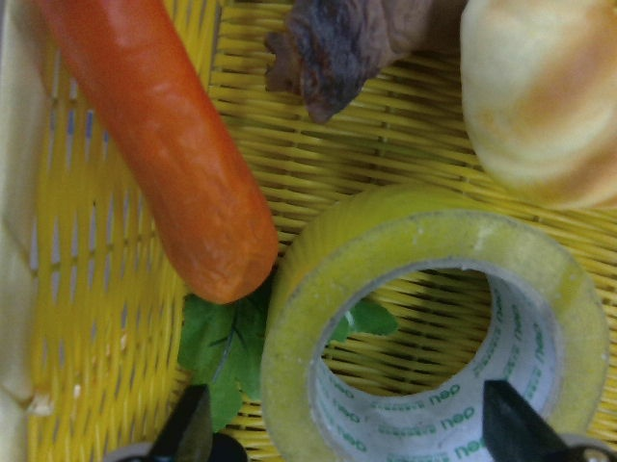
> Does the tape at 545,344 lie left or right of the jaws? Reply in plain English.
To center on the tape at 545,344, the arm must translate right.
